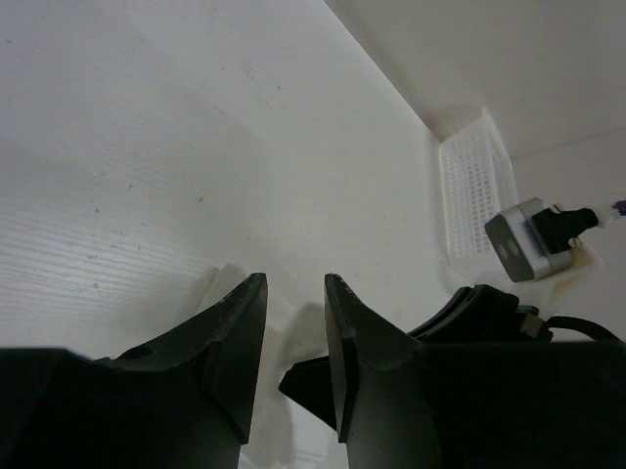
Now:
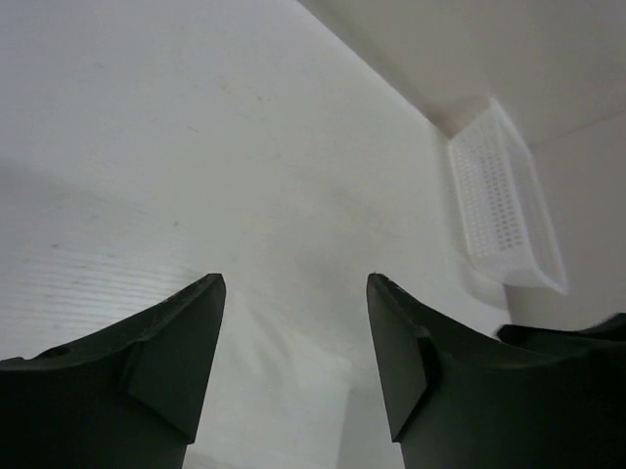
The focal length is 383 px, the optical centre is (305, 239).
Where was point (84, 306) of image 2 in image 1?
[120, 269]
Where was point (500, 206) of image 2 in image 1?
[481, 212]
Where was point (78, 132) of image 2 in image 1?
[120, 104]
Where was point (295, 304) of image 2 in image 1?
[297, 285]
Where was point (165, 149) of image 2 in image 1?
[194, 127]
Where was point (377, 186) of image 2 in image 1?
[374, 181]
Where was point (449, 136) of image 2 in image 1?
[440, 140]
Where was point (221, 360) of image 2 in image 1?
hidden
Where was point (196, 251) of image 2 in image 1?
[216, 227]
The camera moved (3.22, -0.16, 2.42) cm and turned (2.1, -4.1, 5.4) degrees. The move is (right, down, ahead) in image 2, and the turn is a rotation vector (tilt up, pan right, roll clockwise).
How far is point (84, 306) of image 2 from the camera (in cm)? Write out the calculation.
In image 1: (120, 269)
Lens distortion: small
Corrected for the turn = (120, 269) rotated by (-2.1, 4.1, -5.4) degrees = (156, 298)
Shift in x = 156 − 84 = 72 px
Pixels from centre = 156 − 305 = -149 px
Depth = (focal length × move right − pixels from centre × move ahead) ÷ shift = (383 × 3.22 − (-149) × 2.42) ÷ 72 = (1233.26 − (-360.58)) ÷ 72 = 1593.84 ÷ 72 = 22.1 cm
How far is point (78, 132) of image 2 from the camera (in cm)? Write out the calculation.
In image 1: (120, 104)
Lens distortion: small
Corrected for the turn = (120, 104) rotated by (-2.1, 4.1, -5.4) degrees = (144, 139)
Shift in x = 144 − 78 = 66 px
Pixels from centre = 144 − 305 = -161 px
Depth = (focal length × move right − pixels from centre × move ahead) ÷ shift = (383 × 3.22 − (-161) × 2.42) ÷ 66 = (1233.26 − (-389.62)) ÷ 66 = 1622.88 ÷ 66 = 24.6 cm
